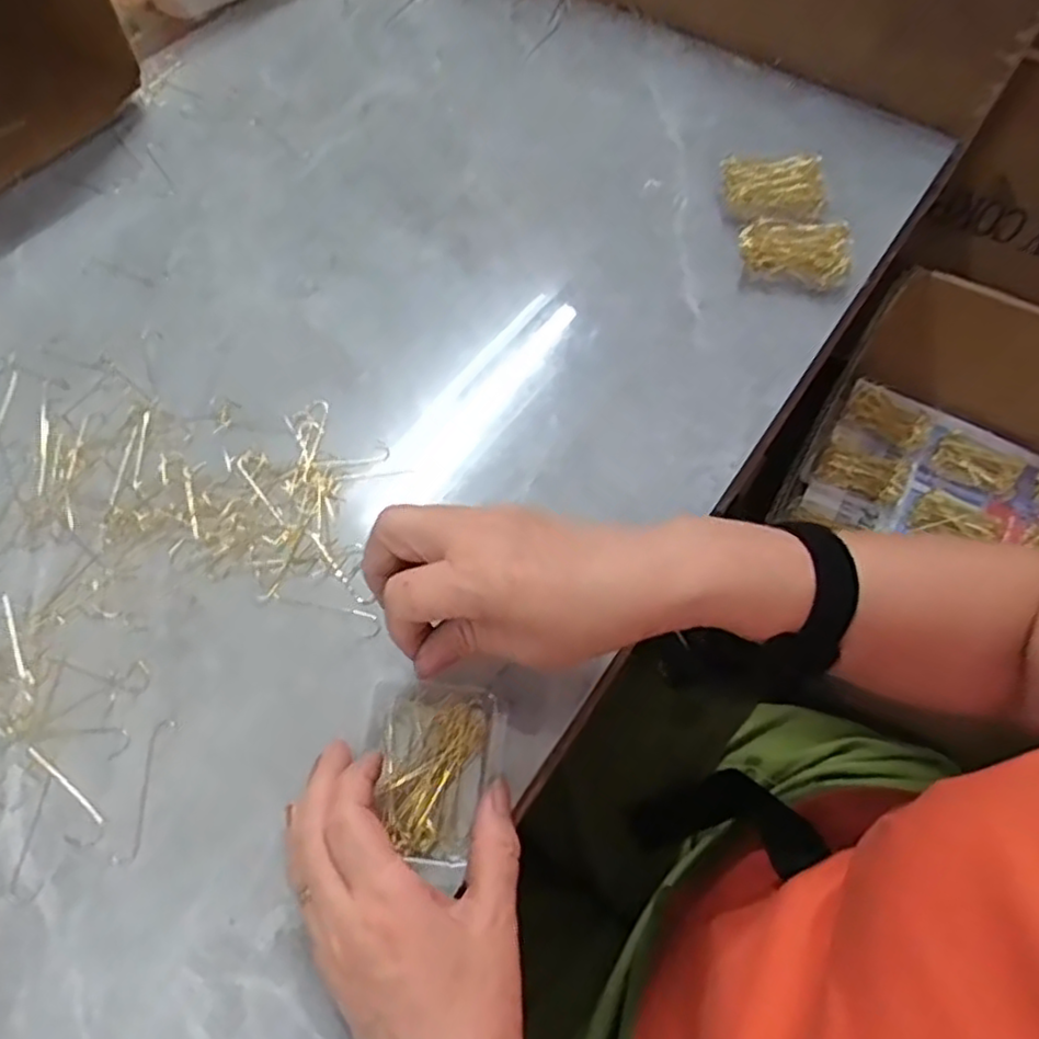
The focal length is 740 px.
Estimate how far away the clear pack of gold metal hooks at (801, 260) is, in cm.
51.4
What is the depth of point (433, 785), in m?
0.338
